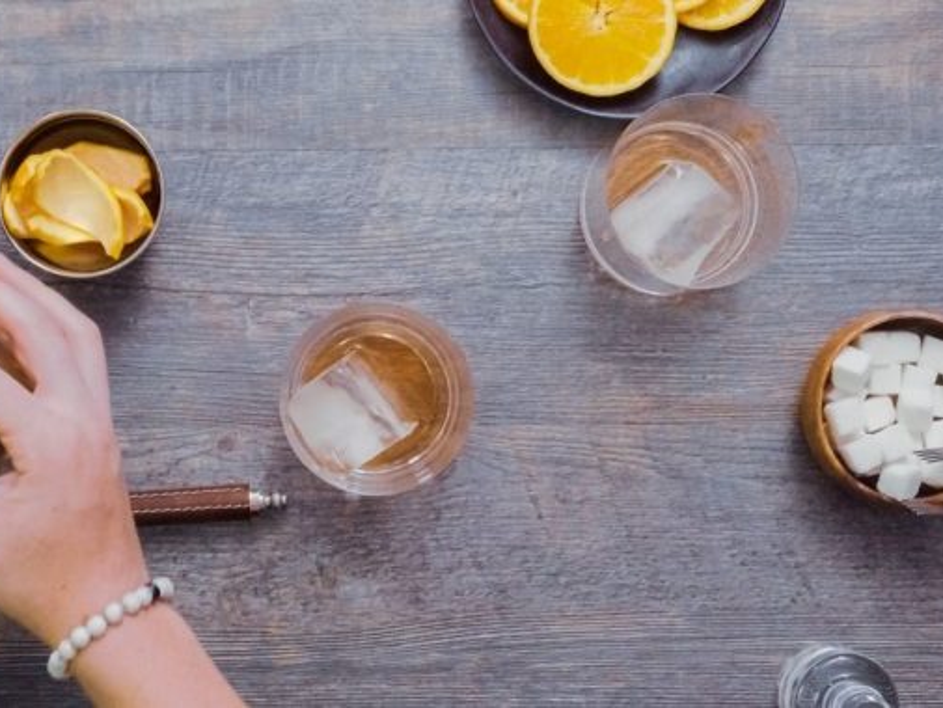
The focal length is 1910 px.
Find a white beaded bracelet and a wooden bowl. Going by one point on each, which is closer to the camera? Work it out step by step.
White beaded bracelet: pixel (107, 621), depth ≈ 73.5 cm
Wooden bowl: pixel (824, 375), depth ≈ 83.0 cm
Comparison: 73.5 < 83.0
Answer: white beaded bracelet
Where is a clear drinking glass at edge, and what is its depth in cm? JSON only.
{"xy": [690, 196], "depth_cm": 84.4}
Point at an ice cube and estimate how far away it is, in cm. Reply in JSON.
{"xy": [675, 220], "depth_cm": 84.1}
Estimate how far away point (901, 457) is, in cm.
82.6
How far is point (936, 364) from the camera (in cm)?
83.1
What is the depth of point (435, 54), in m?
0.852
